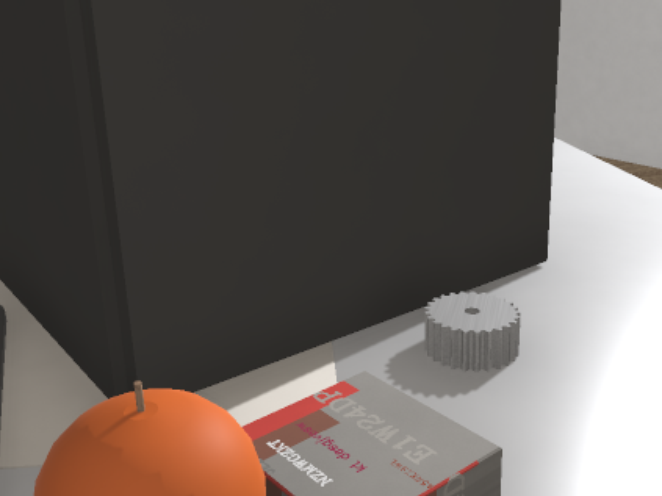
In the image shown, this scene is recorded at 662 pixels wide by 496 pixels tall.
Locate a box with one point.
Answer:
(370, 481)

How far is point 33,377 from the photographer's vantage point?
1.419ft

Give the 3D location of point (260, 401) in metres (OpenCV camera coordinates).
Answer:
(-0.034, 0.075, 0.405)

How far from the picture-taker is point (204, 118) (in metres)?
0.370

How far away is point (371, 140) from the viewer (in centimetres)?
43.2

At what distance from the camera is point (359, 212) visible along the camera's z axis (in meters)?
0.441

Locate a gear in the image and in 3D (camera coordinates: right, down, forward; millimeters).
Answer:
(471, 330), at (71, 42, 420)

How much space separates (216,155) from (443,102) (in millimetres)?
144

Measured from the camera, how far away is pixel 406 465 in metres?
0.308

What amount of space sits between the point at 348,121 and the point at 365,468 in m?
0.184

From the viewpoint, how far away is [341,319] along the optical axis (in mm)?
455

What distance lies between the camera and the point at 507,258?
0.526 metres

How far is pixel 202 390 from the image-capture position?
0.416m

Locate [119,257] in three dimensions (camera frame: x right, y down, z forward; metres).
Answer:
(-0.095, 0.004, 0.368)

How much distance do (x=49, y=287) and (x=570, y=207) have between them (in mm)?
409
